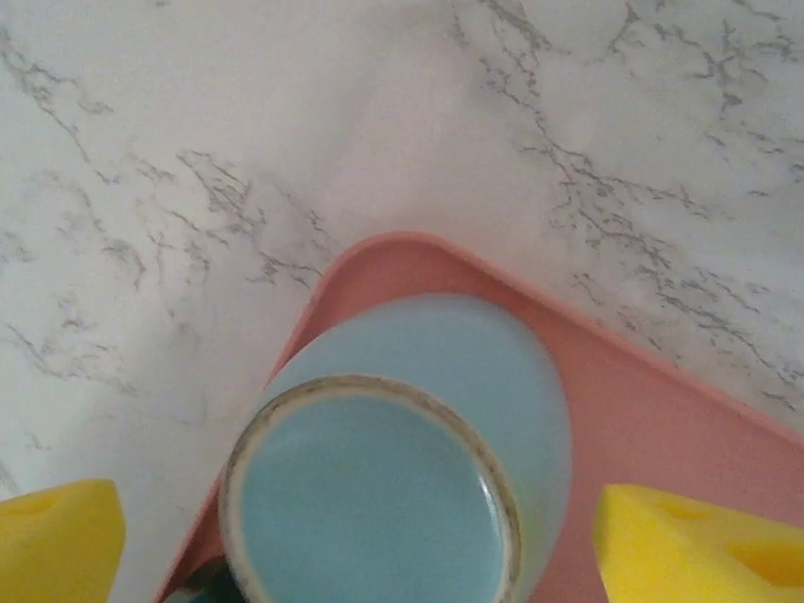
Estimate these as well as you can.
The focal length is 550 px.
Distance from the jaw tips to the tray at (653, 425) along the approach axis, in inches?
roughly 2.9 inches
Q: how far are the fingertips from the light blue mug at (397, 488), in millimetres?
roughly 8 millimetres
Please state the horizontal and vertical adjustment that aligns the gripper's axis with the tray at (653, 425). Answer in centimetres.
right: 9.5 centimetres, then down: 4.0 centimetres
